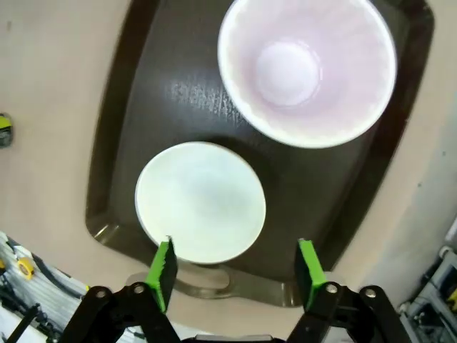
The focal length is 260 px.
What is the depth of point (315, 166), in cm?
25.5
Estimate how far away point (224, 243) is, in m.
0.23
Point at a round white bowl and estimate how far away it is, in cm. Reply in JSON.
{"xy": [201, 202], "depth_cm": 21.9}
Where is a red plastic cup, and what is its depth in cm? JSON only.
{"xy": [307, 71], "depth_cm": 21.7}
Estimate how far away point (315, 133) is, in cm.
14.1
